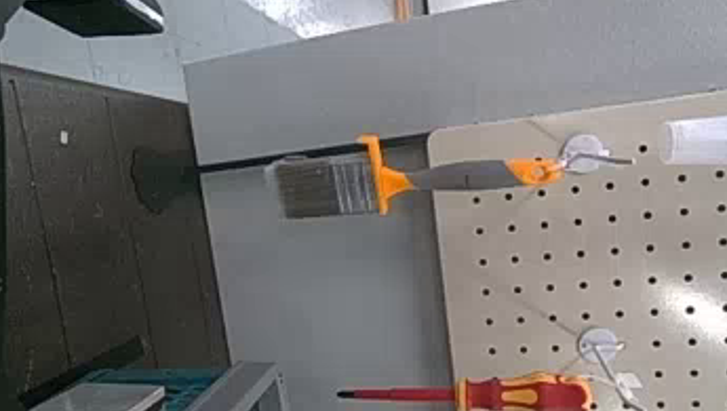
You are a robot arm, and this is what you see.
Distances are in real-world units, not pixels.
line length the point at column 540, row 310 to the point at column 513, row 365 ... 6.0 centimeters
the point at column 557, row 289 camera distance ... 40.5 centimeters
camera-to-point at column 610, row 300 distance ... 39.5 centimeters
the point at column 513, row 365 depth from viewpoint ... 42.2 centimeters
